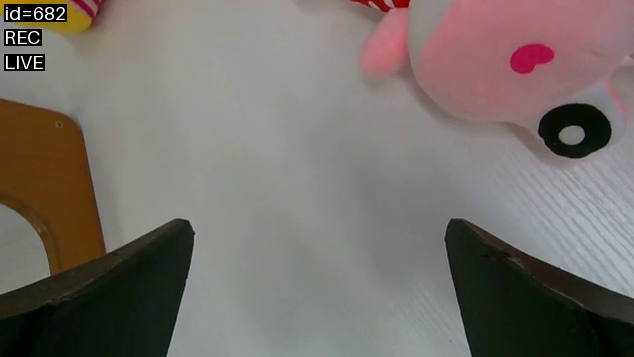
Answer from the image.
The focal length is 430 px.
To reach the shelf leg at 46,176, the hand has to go left.
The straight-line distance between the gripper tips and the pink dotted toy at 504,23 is 10 cm.
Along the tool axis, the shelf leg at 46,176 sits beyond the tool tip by 12 cm.
